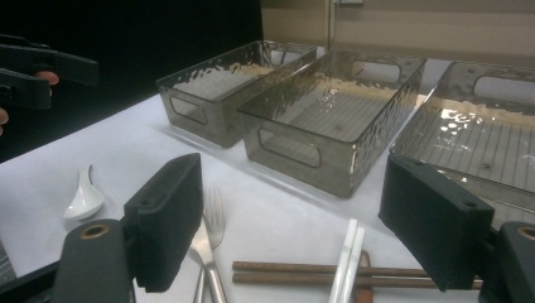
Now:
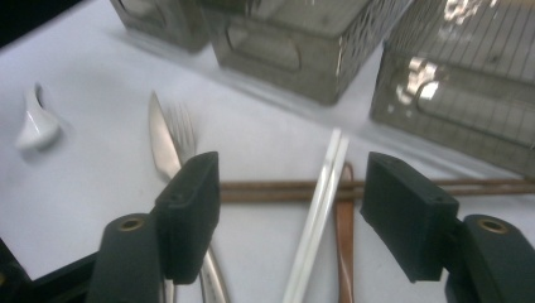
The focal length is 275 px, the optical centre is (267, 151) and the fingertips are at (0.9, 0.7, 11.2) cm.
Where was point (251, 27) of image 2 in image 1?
[279, 130]
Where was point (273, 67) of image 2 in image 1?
[296, 163]
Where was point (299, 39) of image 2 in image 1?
[320, 142]
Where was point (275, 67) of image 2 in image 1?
[298, 163]
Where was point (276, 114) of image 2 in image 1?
[298, 203]
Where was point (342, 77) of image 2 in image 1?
[356, 175]
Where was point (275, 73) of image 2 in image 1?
[298, 168]
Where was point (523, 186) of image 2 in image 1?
out of view
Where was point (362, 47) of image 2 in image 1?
[372, 151]
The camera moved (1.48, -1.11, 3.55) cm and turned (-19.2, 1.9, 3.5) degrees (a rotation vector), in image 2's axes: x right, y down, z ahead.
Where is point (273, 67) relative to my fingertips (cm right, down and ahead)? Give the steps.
In image 1: (296, 163)
Lens distortion: small
With the camera's turn undone = (296, 163) rotated by (19.2, -1.9, -3.5) degrees = (286, 67)
Shift in x = 286 - 273 = 13 px
Pixels from centre = 286 - 267 = 19 px
Depth = (focal length * move right - pixels from centre * move ahead) / shift = (275 * 1.48 - 19 * 3.55) / 13 = (407 - 67.45) / 13 = 339.55 / 13 = 26.1 cm
Right of the camera = (x - centre x) * depth / focal length = (273 - 267) * 26.1 / 275 = 0.6 cm
Down from the camera = (y - centre y) * depth / focal length = (67 - 151) * 26.1 / 275 = -8.0 cm
From the fingertips = (right, down, depth) - fingertips = (0.6, -8.0, 26.1) - (0.9, 0.7, 11.2) = (-0.3, -8.7, 14.9) cm
Would closing now pinch that exact spot? no
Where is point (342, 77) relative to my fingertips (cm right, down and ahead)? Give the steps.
In image 1: (356, 175)
Lens distortion: small
With the camera's turn undone = (356, 175) rotated by (19.2, -1.9, -3.5) degrees = (347, 76)
Shift in x = 347 - 342 = 5 px, too small to triangulate
Depth ~ 24.8 cm
Right of the camera = (x - centre x) * depth / focal length = (342 - 267) * 24.8 / 275 = 6.8 cm
Down from the camera = (y - centre y) * depth / focal length = (77 - 151) * 24.8 / 275 = -6.7 cm
From the fingertips = (right, down, depth) - fingertips = (6.8, -6.7, 24.8) - (0.9, 0.7, 11.2) = (5.9, -7.4, 13.6) cm
Would closing now pinch that exact spot? no
